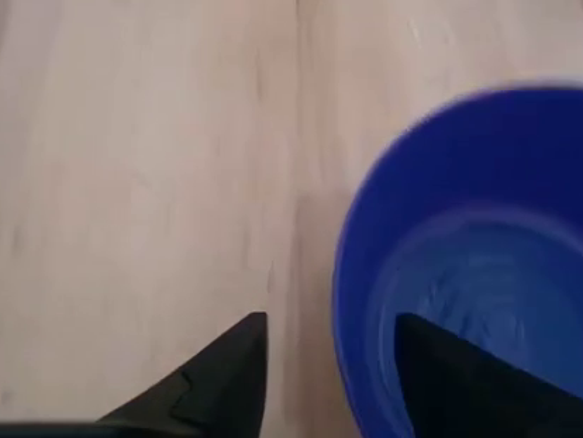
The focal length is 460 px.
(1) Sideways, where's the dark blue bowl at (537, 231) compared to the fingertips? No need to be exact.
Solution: 7cm to the right
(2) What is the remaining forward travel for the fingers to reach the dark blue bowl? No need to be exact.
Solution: 4cm
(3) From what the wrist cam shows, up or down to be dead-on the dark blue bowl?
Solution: up
